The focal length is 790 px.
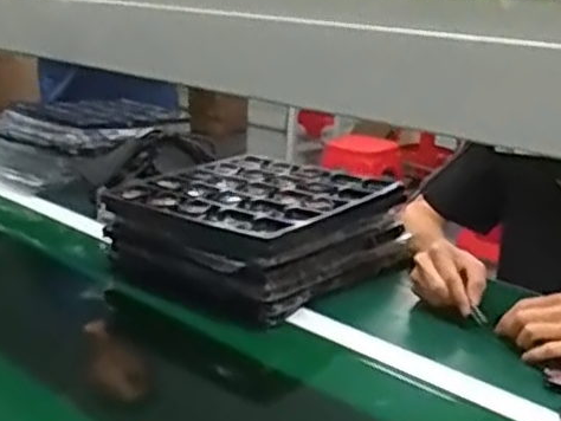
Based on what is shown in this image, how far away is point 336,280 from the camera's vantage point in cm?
105.6

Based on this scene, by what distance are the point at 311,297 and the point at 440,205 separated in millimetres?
420

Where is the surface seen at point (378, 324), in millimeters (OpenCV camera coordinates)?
(135, 158, 1095)

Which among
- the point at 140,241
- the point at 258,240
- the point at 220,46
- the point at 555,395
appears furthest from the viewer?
the point at 220,46

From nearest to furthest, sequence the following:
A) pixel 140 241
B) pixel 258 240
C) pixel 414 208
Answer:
pixel 258 240 < pixel 140 241 < pixel 414 208

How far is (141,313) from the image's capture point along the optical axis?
1097 millimetres

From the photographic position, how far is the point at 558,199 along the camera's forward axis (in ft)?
4.047

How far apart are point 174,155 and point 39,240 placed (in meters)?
0.337

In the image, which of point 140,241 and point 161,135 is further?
point 161,135

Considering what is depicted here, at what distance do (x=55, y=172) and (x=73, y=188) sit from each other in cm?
4.6

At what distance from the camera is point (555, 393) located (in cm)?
84.7

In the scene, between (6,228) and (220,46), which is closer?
(6,228)

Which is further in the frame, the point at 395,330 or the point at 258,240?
the point at 395,330

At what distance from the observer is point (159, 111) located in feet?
5.530

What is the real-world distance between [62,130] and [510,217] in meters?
0.791

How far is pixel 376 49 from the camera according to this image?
7.289 ft

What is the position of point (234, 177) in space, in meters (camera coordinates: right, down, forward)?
(-0.069, -0.049, 1.201)

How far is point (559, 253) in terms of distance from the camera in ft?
4.098

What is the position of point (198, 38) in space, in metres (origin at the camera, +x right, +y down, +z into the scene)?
(-0.212, -0.443, 2.049)

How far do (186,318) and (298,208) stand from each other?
0.702 ft

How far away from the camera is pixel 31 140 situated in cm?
146.0

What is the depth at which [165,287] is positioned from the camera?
1.058 m

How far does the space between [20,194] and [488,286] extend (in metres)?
0.855
